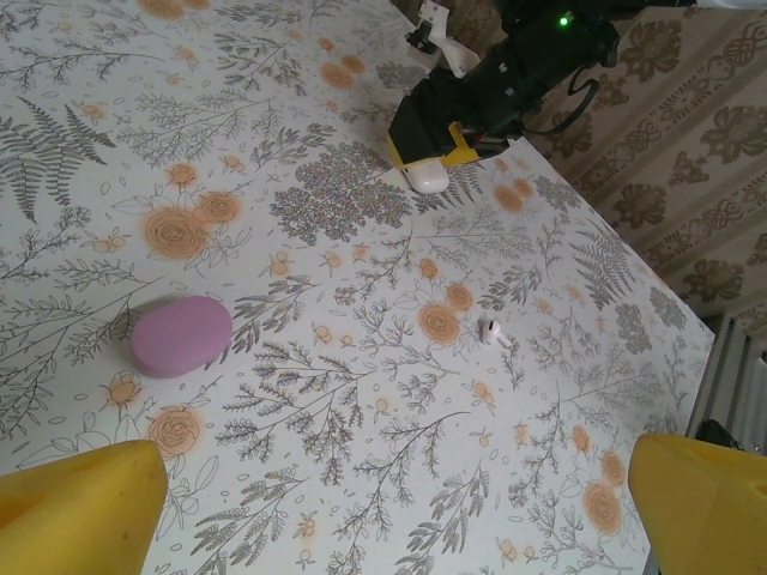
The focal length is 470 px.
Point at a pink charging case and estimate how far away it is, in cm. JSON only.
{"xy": [185, 334], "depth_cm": 27.9}
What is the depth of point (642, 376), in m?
0.49
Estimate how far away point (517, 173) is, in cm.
58.1
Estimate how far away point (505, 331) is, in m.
0.43
